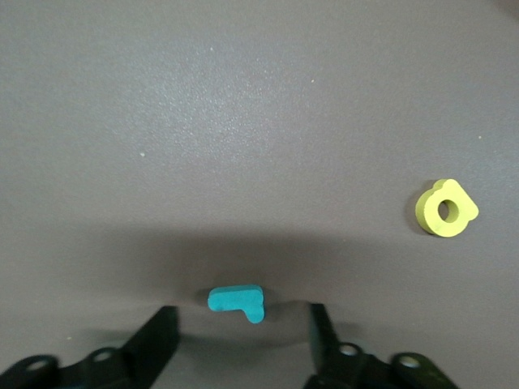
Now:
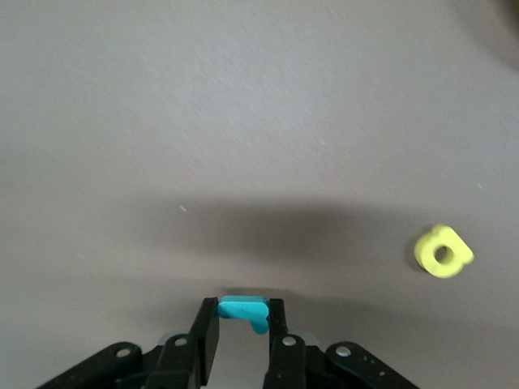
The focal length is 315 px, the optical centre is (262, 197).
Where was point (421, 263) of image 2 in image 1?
[424, 225]
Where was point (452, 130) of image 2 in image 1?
[449, 75]
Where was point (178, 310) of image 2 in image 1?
[134, 291]
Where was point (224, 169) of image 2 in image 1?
[196, 111]
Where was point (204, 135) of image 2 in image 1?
[173, 69]
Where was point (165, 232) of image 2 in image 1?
[119, 188]
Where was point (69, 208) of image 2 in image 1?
out of view
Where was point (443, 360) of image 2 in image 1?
[451, 339]
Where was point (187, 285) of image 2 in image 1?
[147, 257]
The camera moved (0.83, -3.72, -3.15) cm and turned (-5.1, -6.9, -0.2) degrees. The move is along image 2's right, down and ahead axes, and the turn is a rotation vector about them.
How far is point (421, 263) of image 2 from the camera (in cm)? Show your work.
Match in image 1: (424, 225)
Lens distortion: small
With the camera's turn undone = (424, 225) rotated by (5.1, 6.9, 0.2) degrees = (475, 199)
Shift in y = 199 - 263 = -64 px
Pixels from centre = 199 - 197 = 2 px
Depth = (focal length * move down - pixels from centre * move ahead) / shift = (315 * (-3.72) - 2 * (-3.15)) / (-64) = (-1171.8 - (-6.3)) / (-64) = -1165.5 / (-64) = 18.2 cm
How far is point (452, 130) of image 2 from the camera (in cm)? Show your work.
Match in image 1: (449, 75)
Lens distortion: small
With the camera's turn undone = (449, 75) rotated by (5.1, 6.9, 0.2) degrees = (515, 30)
Shift in y = 30 - 130 = -100 px
Pixels from centre = 30 - 197 = -167 px
Depth = (focal length * move down - pixels from centre * move ahead) / shift = (315 * (-3.72) - (-167) * (-3.15)) / (-100) = (-1171.8 - 526.05) / (-100) = -1697.85 / (-100) = 17.0 cm
